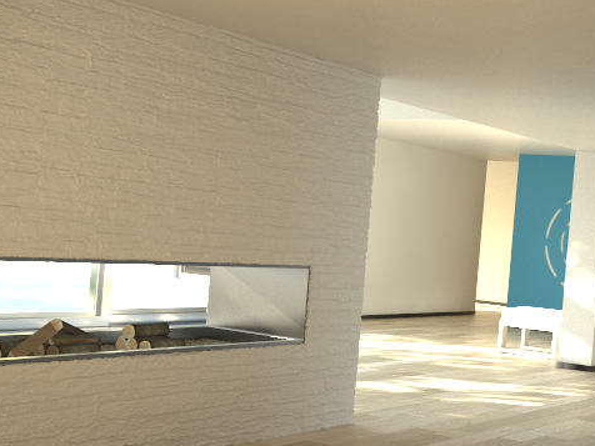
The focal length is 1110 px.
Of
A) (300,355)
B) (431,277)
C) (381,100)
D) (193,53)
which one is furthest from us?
(431,277)

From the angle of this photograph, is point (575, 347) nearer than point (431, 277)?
Yes

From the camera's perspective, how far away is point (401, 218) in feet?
45.4

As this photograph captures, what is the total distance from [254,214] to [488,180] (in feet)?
43.9

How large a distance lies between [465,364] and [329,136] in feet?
13.7

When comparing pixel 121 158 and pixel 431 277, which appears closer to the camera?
pixel 121 158

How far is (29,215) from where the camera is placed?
4392mm

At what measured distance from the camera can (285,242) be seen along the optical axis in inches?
222

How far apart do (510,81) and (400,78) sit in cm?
64

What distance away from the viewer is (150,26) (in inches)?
190

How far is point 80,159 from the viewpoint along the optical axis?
180 inches

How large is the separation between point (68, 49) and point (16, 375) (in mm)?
1277

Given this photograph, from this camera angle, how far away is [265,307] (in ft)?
19.6

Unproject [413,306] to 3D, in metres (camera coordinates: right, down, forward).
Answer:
(1.49, 1.08, 14.20)

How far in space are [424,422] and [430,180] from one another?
323 inches

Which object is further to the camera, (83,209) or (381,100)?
(381,100)

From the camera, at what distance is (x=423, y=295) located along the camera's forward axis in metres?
14.4

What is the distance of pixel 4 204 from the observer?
4295 mm

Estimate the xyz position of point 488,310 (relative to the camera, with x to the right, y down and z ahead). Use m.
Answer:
(2.90, 1.34, 16.70)

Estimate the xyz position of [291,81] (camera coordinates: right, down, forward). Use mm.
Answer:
(-23, -705, 5593)

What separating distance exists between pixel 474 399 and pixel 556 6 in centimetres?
405

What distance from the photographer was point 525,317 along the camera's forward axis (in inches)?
412

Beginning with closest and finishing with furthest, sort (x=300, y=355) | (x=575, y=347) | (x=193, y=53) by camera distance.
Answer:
(x=193, y=53), (x=300, y=355), (x=575, y=347)
